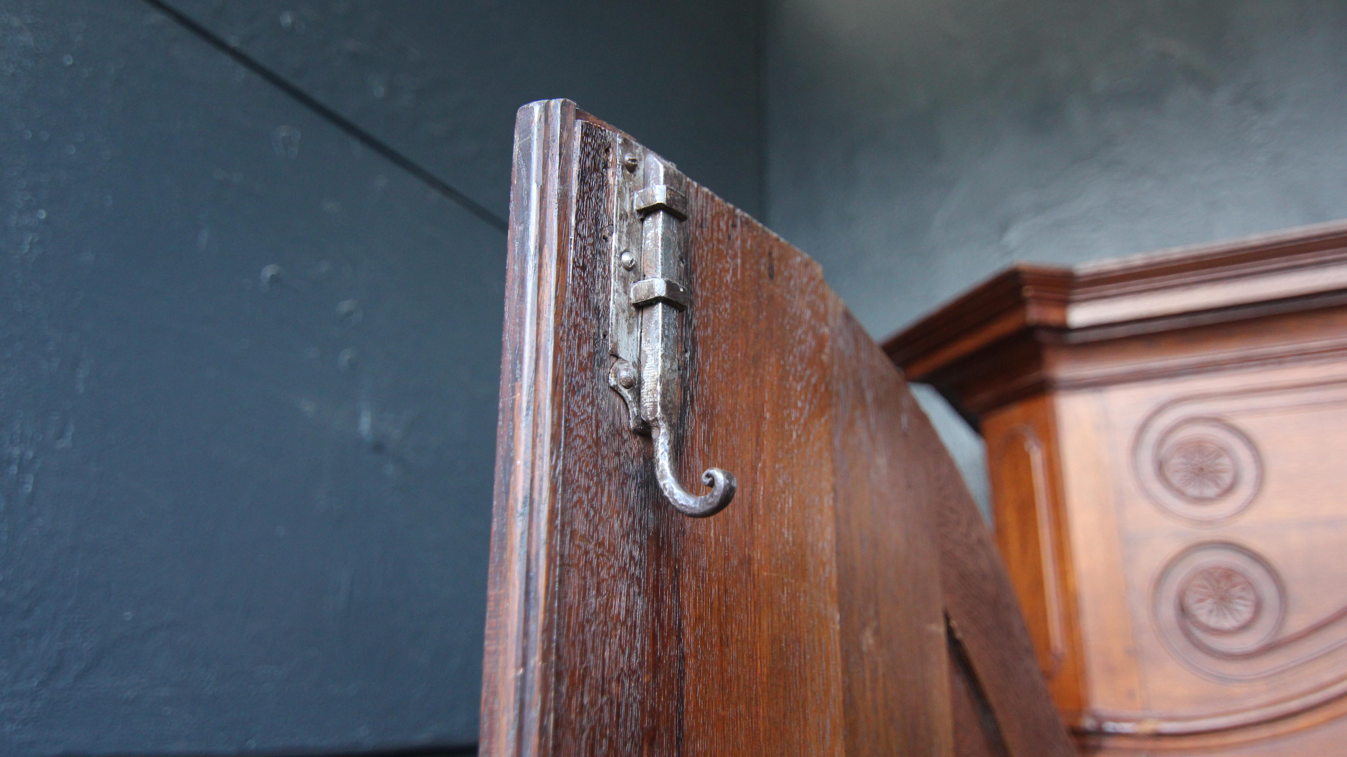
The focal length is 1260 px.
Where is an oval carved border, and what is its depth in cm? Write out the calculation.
Position in the image: (1198, 468)
Edge pixels: (1134, 453), (1261, 484)
Apparent size = √((1261 - 1134)² + (484 - 453)²) = 131 px
Actual size ≈ 10.3 cm
Distance from the camera = focal length × actual size / apparent size = 1260 × 10.3 / 131 = 99.1 cm
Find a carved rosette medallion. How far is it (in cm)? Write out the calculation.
Position in the image: (1219, 608)
Edge pixels: (1208, 542), (1229, 679)
Apparent size = √((1229 - 1208)² + (679 - 542)²) = 139 px
Actual size ≈ 10.6 cm
Distance from the camera = focal length × actual size / apparent size = 1260 × 10.6 / 139 = 96.1 cm
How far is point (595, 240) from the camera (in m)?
0.380
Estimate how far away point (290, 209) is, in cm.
103.5
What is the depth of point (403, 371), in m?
1.137
